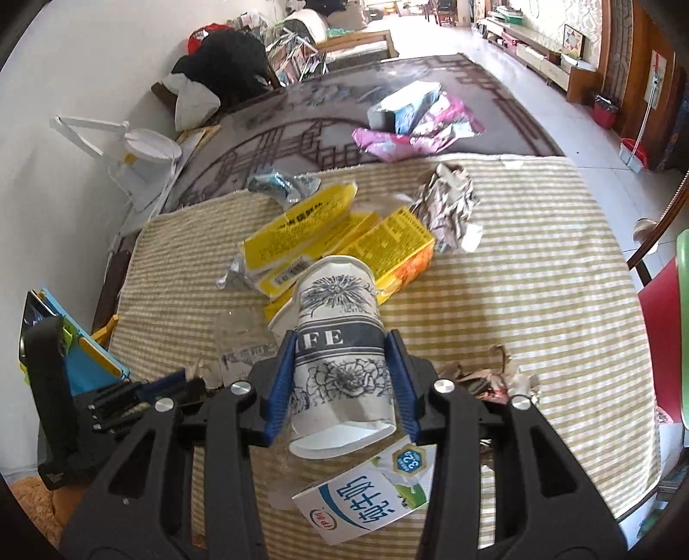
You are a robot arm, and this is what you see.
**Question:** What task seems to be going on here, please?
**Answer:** The gripper seems to be picking up litter from a table.

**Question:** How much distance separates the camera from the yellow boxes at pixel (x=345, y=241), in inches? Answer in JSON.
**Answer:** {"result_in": 8.2}

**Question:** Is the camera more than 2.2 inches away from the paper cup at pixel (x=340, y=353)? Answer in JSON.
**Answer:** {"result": true}

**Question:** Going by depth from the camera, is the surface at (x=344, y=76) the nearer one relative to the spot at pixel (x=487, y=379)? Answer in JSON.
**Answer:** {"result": false}

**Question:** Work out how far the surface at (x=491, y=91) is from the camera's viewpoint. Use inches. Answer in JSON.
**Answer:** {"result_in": 13.4}

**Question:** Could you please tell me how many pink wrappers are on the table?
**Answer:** Just one

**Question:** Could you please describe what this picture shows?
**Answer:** A black gripper with blue pads is at a paper cup with a floral pattern, above a table with a checked cloth, scattered cartons and crumpled wrappers, with a room stretching out behind.

